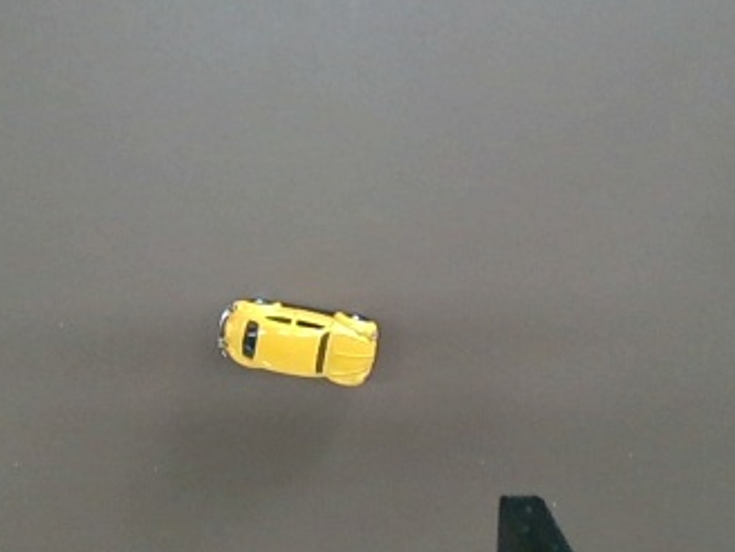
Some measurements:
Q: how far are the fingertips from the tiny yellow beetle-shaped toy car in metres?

~0.428 m.

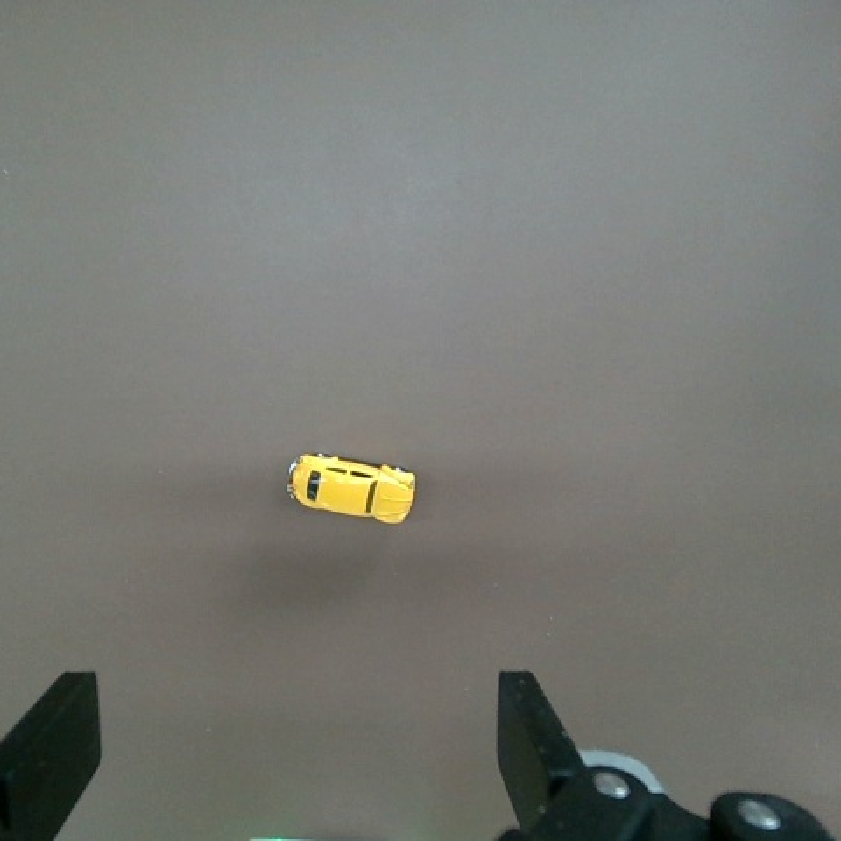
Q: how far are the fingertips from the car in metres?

~0.410 m.

